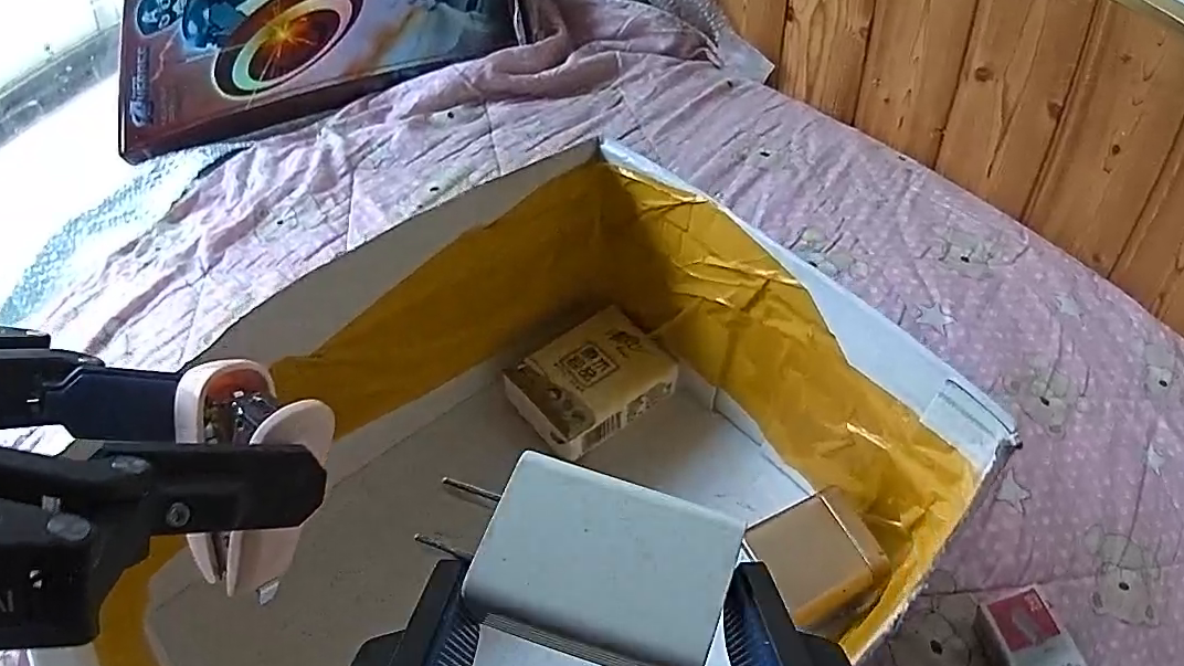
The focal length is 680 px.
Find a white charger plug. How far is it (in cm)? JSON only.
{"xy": [611, 563], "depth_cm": 10.9}
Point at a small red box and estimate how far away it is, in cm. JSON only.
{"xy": [1036, 653], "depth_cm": 24.0}
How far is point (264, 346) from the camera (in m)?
0.24
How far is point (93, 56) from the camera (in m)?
0.74
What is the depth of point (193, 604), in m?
0.28
